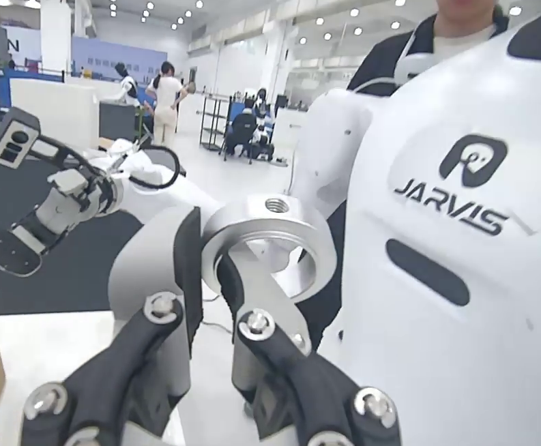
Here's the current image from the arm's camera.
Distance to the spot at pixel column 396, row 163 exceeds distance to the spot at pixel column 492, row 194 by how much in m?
0.06
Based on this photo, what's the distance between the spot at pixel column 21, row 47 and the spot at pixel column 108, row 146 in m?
6.60
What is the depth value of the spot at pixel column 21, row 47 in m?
5.43
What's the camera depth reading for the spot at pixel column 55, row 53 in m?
5.49
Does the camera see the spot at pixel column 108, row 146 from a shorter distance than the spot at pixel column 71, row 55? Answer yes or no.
yes
